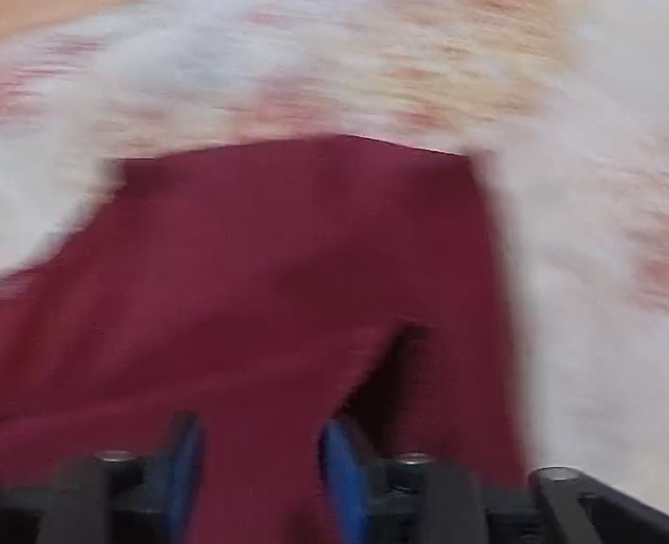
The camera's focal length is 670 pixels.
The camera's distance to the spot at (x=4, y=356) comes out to 31.5 cm.
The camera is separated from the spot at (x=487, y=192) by 24.8 cm.
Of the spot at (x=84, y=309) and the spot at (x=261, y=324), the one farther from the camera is the spot at (x=84, y=309).
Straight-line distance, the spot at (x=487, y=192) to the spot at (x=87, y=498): 20.1 cm.
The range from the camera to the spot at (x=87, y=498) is 7.9 cm.
